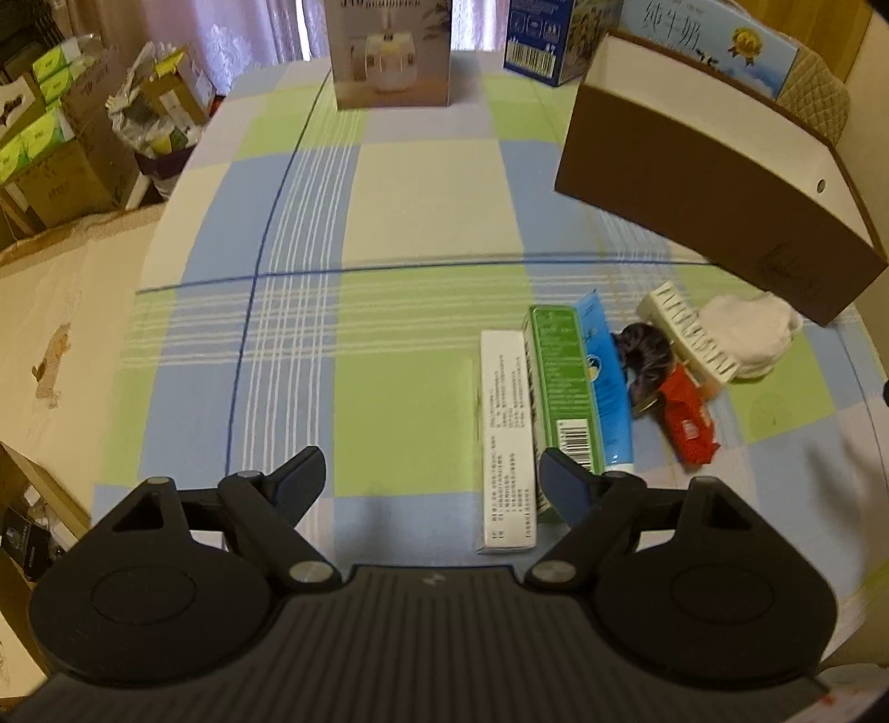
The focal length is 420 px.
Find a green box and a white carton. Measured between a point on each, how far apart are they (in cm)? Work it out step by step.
Green box: pixel (563, 405), depth ≈ 20.2 cm
White carton: pixel (507, 440), depth ≈ 21.0 cm
Offset across the image ≈ 3.3 cm
Depth offset = 21.0 - 20.2 = 0.8 cm
Total distance = sqrt(offset across the image^2 + depth offset^2) = sqrt(3.3^2 + 0.8^2) = 3.4 cm
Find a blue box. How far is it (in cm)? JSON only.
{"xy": [554, 38], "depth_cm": 41.2}
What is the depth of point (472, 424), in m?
0.257
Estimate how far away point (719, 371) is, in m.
0.223
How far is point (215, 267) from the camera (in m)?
0.316
